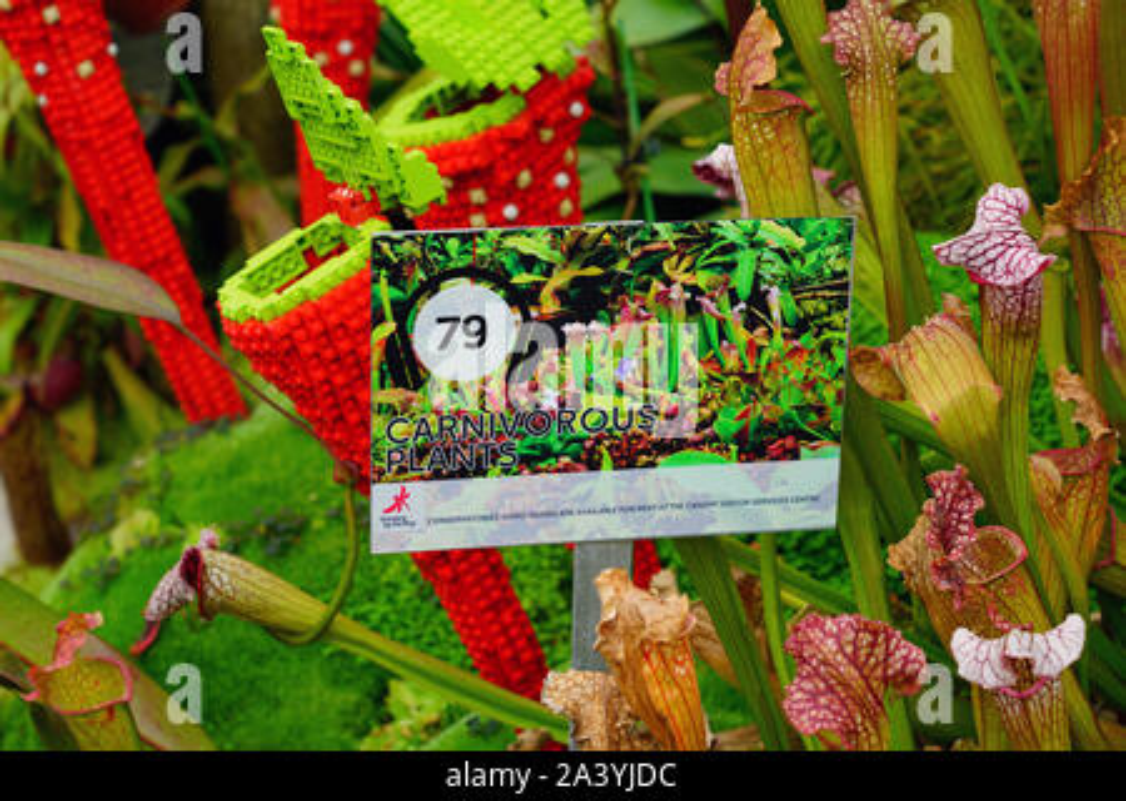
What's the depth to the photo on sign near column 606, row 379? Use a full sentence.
The distance between the lens and the photo on sign near column 606, row 379 is 31.5 inches.
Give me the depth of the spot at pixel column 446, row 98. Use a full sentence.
The spot at pixel column 446, row 98 lies at roughly 38.8 inches from the camera.
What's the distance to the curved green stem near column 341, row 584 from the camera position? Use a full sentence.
The curved green stem near column 341, row 584 sits 33.9 inches from the camera.
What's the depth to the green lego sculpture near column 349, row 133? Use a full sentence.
Looking through the camera, the green lego sculpture near column 349, row 133 is about 33.0 inches away.
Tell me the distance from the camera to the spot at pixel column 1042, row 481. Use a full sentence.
The camera depth at the spot at pixel column 1042, row 481 is 31.4 inches.
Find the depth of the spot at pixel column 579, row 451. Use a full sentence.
From the lens, the spot at pixel column 579, row 451 is about 31.5 inches away.
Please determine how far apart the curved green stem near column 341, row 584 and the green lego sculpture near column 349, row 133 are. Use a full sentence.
The actual distance between the curved green stem near column 341, row 584 and the green lego sculpture near column 349, row 133 is close to 8.3 inches.
